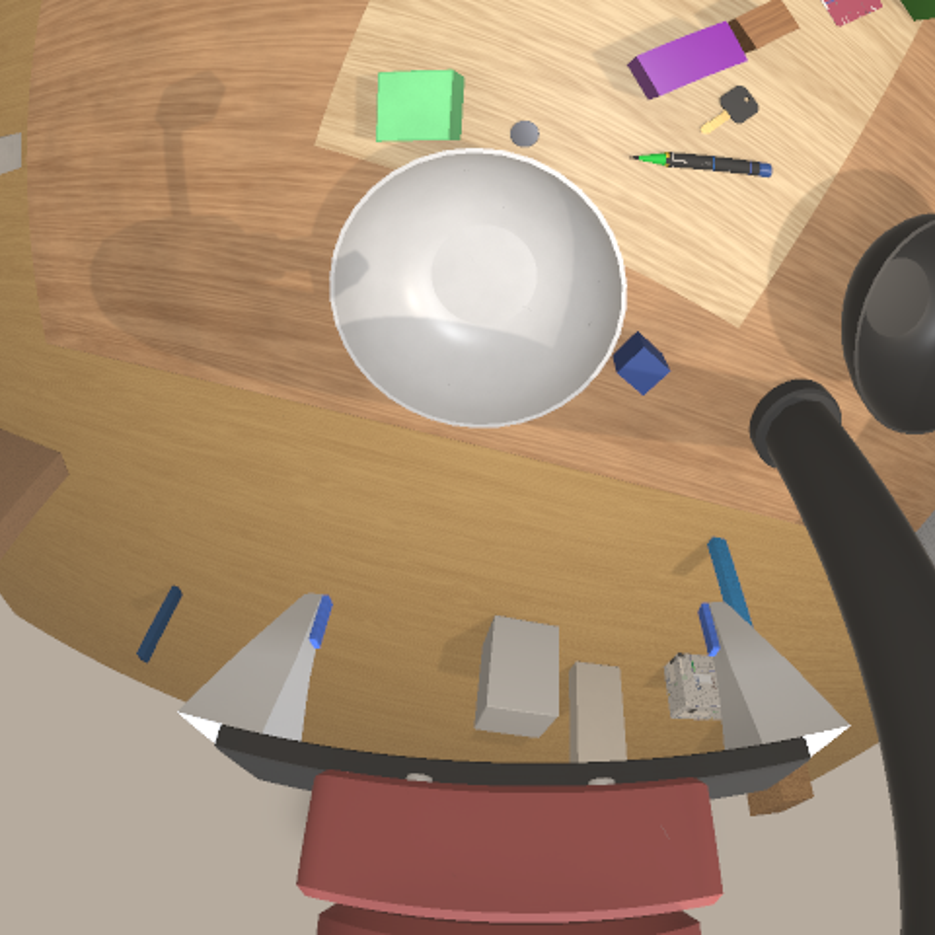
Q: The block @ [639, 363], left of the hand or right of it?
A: Right.
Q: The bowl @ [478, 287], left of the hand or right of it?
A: Left.
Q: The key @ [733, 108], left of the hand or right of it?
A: Right.
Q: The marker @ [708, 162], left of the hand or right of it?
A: Right.
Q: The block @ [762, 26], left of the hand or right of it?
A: Right.
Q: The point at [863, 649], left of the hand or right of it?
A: Right.
